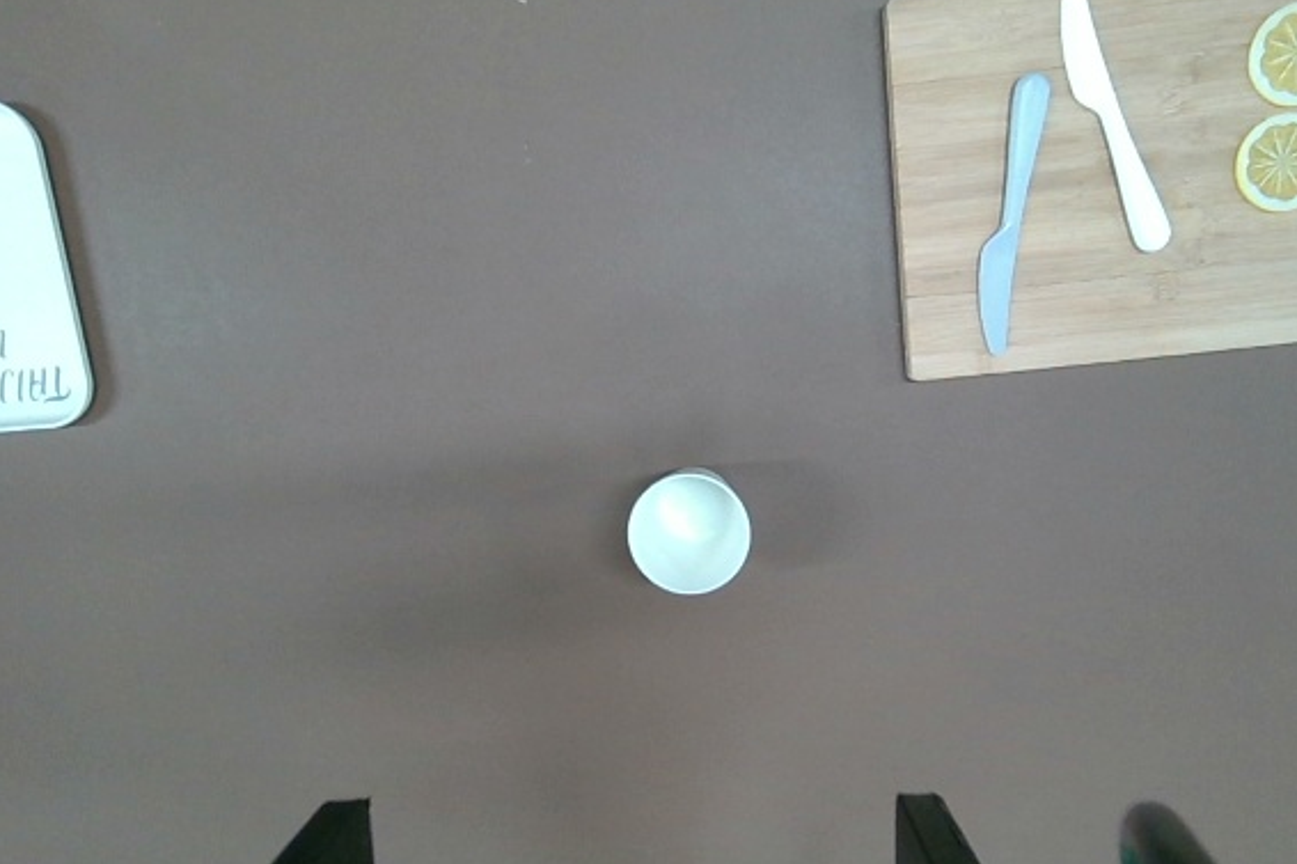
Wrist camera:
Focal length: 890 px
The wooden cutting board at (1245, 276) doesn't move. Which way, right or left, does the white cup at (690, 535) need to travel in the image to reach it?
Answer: right
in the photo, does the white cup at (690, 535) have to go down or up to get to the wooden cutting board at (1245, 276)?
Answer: up
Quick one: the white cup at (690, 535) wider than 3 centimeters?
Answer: Yes
